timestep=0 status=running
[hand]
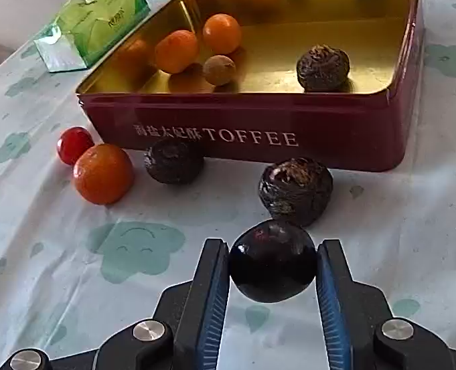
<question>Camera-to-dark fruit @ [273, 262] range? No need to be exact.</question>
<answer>About 11cm.</answer>
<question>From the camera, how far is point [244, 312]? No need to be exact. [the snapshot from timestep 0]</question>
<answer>Close to 18cm.</answer>
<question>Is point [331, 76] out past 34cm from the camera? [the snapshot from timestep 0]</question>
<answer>No</answer>
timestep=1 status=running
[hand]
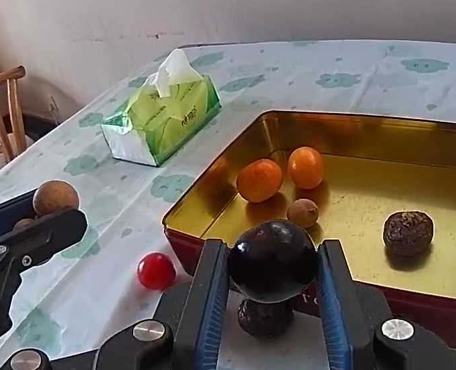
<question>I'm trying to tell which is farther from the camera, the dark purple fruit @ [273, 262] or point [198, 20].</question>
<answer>It's point [198, 20].</answer>
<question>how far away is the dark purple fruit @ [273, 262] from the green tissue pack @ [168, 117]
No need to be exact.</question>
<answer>Looks like 39cm.</answer>
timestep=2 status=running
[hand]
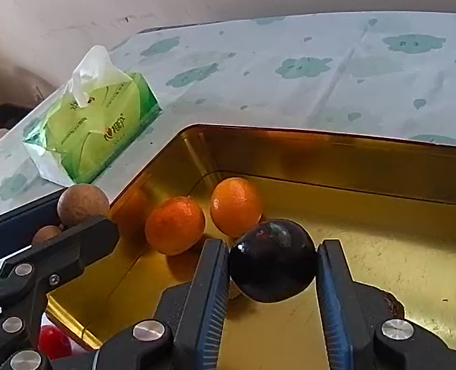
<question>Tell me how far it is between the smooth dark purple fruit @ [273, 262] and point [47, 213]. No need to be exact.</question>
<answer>It comes to 12cm.</answer>
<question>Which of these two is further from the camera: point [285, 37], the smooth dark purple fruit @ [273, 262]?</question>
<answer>Point [285, 37] lies farther out.</answer>
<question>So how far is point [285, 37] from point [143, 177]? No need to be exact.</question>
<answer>approx 31cm</answer>
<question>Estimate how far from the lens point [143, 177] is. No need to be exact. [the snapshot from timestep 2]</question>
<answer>Point [143, 177] sits about 29cm away.</answer>
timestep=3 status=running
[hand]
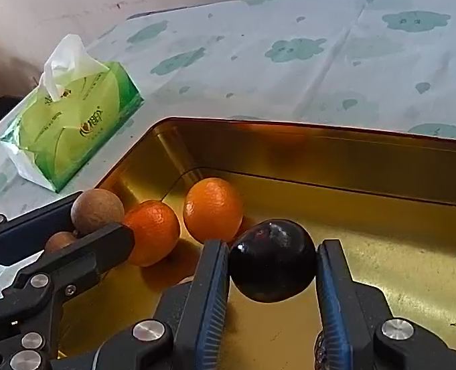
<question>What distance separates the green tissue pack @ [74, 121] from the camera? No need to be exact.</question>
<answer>It's roughly 36cm from the lens.</answer>
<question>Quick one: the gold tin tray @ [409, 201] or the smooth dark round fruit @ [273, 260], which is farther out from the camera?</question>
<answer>Farther: the gold tin tray</answer>
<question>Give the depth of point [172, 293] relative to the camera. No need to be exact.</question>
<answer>10cm, roughly.</answer>
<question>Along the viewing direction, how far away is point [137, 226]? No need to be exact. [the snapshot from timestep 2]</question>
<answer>It's roughly 29cm from the lens.</answer>
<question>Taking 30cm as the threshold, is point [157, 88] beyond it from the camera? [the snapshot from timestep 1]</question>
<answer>Yes</answer>
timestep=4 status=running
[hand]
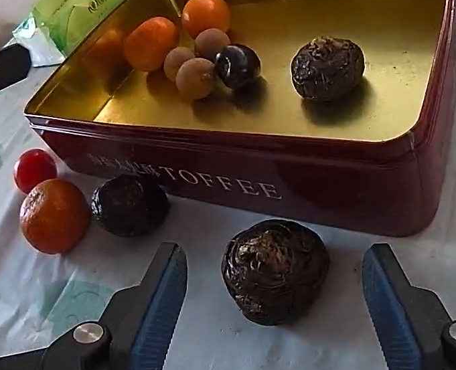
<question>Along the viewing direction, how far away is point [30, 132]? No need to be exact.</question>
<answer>Approximately 33cm.</answer>
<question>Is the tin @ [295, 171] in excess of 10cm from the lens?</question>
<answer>Yes</answer>
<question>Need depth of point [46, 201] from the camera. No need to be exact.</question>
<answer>Somewhere near 20cm.</answer>
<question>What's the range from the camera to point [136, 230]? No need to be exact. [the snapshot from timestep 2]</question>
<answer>Close to 29cm.</answer>
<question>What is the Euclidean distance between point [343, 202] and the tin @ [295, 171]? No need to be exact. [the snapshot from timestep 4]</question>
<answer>About 2cm, straight-line.</answer>
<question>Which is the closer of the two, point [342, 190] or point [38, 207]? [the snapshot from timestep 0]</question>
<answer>Point [342, 190] is nearer.</answer>
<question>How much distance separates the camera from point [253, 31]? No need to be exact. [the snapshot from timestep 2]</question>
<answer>Its depth is about 54cm.</answer>
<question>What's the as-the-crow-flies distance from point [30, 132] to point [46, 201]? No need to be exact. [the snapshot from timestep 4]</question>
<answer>16cm or so.</answer>
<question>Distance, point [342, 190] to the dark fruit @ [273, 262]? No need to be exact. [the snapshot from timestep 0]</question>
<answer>Straight line: 11cm.</answer>
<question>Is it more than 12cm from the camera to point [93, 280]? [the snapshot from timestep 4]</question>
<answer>Yes</answer>
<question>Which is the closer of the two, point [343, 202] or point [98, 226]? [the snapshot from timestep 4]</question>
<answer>Point [343, 202] is nearer.</answer>
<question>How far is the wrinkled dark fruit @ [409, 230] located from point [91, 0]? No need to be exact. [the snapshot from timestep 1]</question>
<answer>They're about 134cm apart.</answer>
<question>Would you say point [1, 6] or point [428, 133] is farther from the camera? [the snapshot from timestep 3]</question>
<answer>Point [1, 6] is the farther one.</answer>
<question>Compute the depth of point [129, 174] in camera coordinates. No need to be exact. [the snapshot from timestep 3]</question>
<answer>That's 26cm.</answer>
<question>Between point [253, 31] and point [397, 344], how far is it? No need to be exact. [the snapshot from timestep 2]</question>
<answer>Best guess: 53cm.</answer>
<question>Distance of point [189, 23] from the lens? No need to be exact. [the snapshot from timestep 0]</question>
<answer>About 40cm.</answer>
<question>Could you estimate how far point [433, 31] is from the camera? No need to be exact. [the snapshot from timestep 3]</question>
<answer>32cm from the camera.</answer>
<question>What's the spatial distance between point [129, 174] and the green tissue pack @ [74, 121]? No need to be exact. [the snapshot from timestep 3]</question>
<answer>Around 13cm.</answer>
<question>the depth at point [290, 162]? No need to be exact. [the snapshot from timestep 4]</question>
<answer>Somewhere near 13cm.</answer>
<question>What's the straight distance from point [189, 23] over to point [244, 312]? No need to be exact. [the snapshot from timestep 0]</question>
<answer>My estimate is 32cm.</answer>
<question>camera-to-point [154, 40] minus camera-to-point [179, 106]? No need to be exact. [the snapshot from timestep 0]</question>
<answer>Point [154, 40] sits 12cm further back.</answer>
